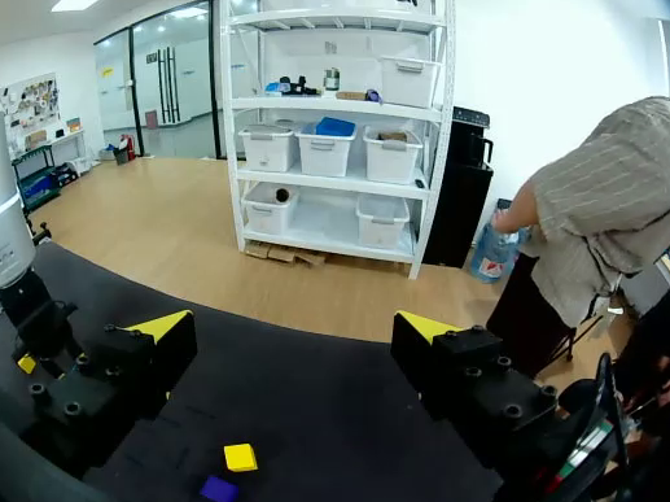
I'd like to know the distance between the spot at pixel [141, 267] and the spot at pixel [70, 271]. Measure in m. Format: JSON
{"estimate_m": 1.27}
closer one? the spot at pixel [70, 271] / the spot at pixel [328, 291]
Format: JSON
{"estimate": "spot at pixel [70, 271]"}
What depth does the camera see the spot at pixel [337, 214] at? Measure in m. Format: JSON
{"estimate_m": 1.88}
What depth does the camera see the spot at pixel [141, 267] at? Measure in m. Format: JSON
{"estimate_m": 1.51}
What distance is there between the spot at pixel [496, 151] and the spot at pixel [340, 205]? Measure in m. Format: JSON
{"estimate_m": 1.23}
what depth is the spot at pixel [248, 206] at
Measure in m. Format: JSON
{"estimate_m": 1.58}
